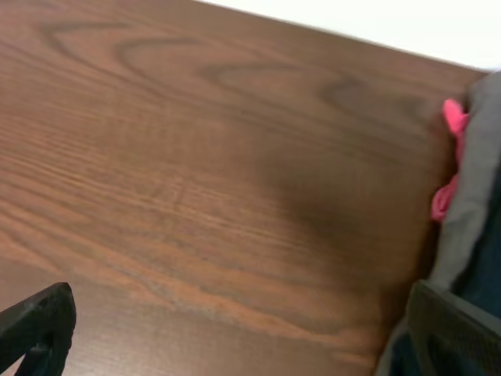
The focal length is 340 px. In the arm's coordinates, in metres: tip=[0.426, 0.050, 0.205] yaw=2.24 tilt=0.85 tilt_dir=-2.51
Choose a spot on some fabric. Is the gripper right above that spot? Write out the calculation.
Fabric: pixel (495, 90)
Spot straight below the gripper: (228, 328)
Gap right in the image: about 0.272 m
Gap up in the image: about 0.228 m
Image right, in the arm's axes = (cos(yaw), sin(yaw)) = (cos(2.24), sin(2.24)) = (-0.620, 0.784)
Image up, in the arm's axes = (-sin(yaw), cos(yaw)) = (-0.784, -0.620)
Move = gap right * image right + gap up * image up = 0.272 * (-0.620, 0.784) + 0.228 * (-0.784, -0.620) = (-0.347, 0.072) m
Target = tip + move = (0.426, 0.050) + (-0.347, 0.072) = (0.079, 0.122) m
Distance to move = sqrt((-0.347)^2 + 0.072^2) = 0.354 m
Lined up (within 0.02 m)? 0.354 >= 0.02, so no
